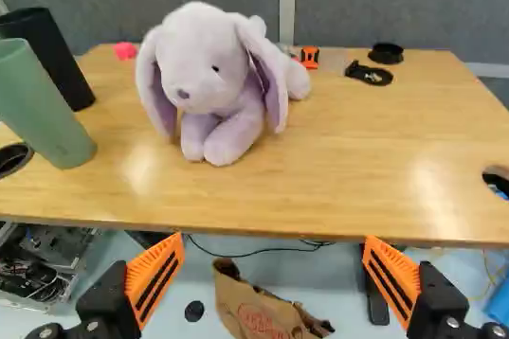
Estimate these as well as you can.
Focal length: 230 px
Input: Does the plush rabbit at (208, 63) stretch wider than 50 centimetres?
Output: nope
